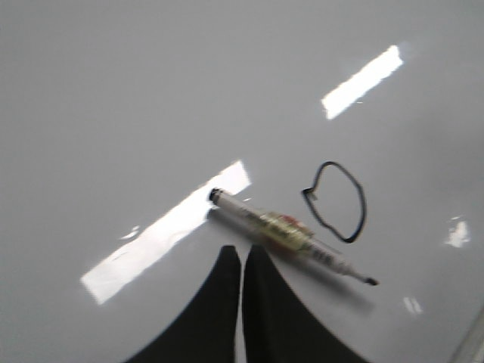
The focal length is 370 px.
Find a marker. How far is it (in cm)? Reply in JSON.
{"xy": [284, 230], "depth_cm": 27.6}
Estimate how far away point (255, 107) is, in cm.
38.3
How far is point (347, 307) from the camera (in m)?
0.275
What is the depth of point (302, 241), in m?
0.273
